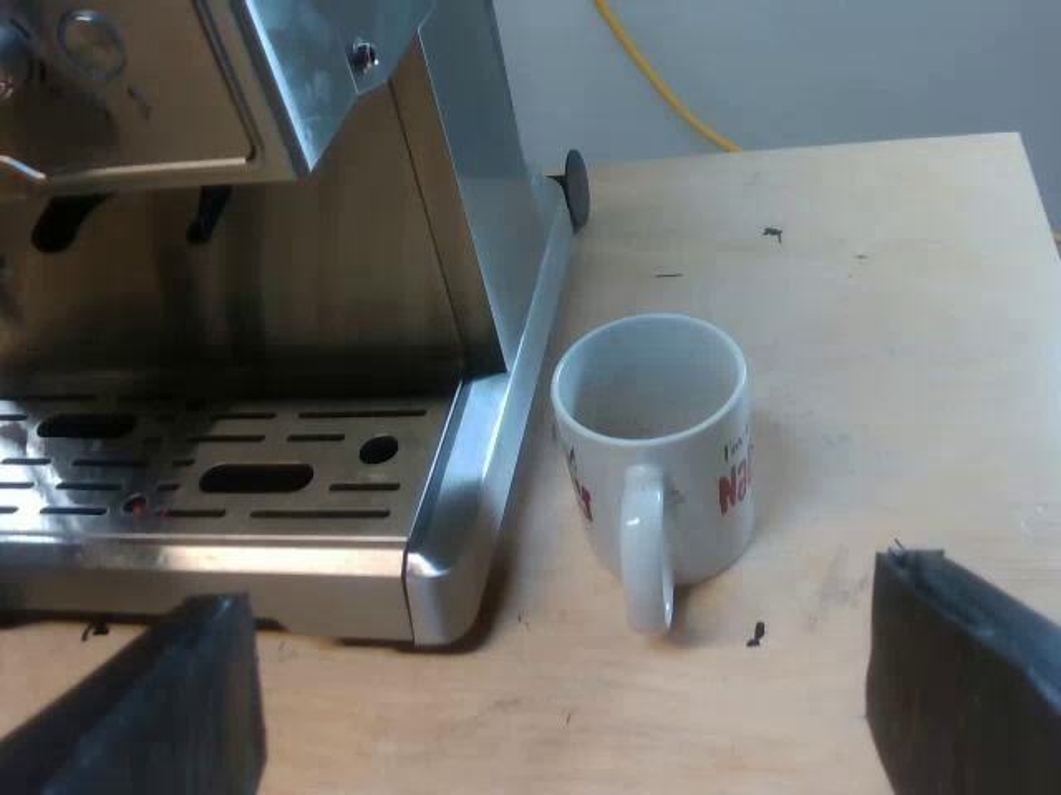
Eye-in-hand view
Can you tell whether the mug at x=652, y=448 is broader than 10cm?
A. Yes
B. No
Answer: B
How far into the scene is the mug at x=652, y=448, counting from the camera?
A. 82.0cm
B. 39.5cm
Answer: B
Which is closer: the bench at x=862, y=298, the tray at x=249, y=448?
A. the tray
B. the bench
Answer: A
